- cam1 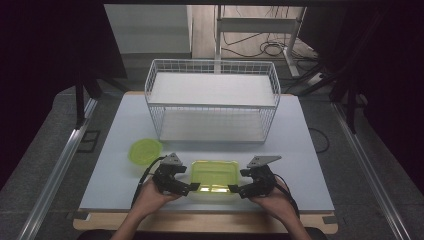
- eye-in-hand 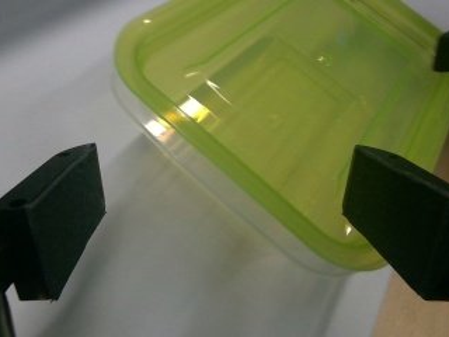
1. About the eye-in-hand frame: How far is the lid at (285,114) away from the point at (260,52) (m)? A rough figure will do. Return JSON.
{"answer_m": 0.05}
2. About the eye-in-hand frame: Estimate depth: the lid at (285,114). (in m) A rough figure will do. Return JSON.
{"answer_m": 0.18}
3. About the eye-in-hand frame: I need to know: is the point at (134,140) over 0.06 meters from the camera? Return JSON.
{"answer": true}
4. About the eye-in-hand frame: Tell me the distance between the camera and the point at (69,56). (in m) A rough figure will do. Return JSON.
{"answer_m": 0.15}
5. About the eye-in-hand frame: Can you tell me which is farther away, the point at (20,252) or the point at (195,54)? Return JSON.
{"answer": "point at (195,54)"}
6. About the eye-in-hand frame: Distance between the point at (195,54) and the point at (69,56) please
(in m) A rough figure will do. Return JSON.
{"answer_m": 0.07}
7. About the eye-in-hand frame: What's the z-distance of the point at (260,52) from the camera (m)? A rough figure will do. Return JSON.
{"answer_m": 0.19}
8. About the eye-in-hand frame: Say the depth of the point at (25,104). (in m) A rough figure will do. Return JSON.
{"answer_m": 0.13}
